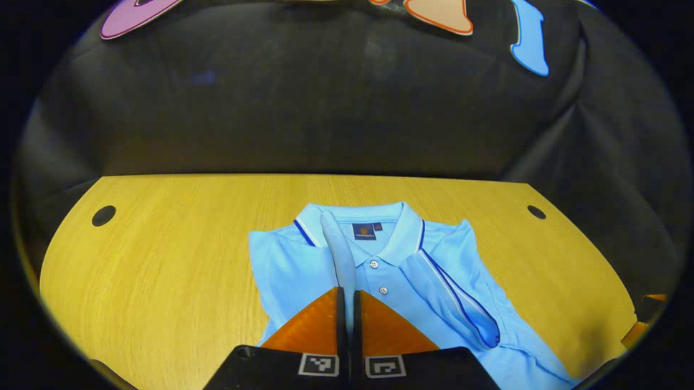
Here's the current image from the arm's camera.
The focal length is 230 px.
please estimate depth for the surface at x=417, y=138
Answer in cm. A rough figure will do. The surface at x=417, y=138 sits about 38 cm away.
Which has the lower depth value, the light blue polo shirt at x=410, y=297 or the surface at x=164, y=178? The light blue polo shirt at x=410, y=297, it seems.
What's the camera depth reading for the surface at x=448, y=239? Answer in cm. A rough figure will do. Roughly 25 cm from the viewpoint.
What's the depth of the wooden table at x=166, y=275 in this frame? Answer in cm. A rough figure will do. I'd say 16 cm.
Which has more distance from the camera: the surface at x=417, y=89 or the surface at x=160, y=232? My answer is the surface at x=417, y=89.
